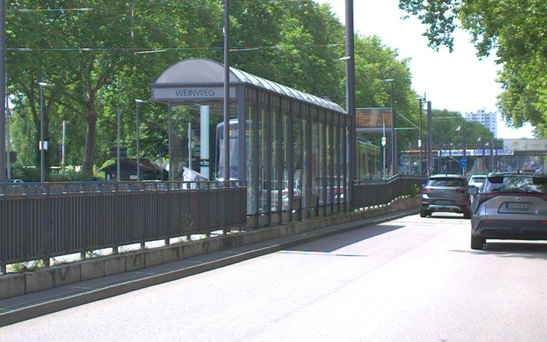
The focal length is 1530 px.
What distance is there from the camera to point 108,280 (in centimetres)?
1876

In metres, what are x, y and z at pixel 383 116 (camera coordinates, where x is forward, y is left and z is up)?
(60.94, -4.39, 2.14)

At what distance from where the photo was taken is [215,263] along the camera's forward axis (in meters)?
23.2

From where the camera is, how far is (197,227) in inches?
948

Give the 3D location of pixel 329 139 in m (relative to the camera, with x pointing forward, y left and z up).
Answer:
(38.42, -1.40, 0.79)

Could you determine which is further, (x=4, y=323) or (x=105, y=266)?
(x=105, y=266)

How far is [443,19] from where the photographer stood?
6524cm

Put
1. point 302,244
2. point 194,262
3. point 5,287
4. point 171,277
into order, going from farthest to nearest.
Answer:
point 302,244 > point 194,262 > point 171,277 > point 5,287

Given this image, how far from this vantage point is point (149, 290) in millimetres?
18839

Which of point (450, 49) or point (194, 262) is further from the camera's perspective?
point (450, 49)

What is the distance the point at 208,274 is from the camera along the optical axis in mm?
22029

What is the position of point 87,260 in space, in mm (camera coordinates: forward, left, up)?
(18975, 2316, -1112)

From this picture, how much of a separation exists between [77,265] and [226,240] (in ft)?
25.3

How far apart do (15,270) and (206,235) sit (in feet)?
29.1

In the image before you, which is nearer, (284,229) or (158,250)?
(158,250)

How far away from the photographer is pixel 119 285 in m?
18.2

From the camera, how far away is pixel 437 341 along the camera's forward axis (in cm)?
1419

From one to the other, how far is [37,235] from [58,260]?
0.62 meters

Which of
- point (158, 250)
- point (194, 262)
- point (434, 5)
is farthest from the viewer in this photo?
point (434, 5)

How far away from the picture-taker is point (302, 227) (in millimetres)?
33259

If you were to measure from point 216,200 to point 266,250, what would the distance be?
1815 millimetres

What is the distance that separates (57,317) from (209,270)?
6.83 meters

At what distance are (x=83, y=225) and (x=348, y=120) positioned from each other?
2416 cm
